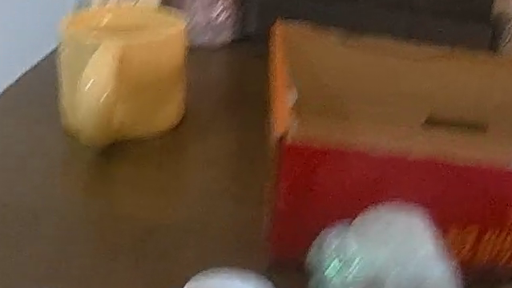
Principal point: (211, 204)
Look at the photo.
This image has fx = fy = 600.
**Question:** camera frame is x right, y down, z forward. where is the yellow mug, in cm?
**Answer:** (-5.5, -9.0, 38.8)

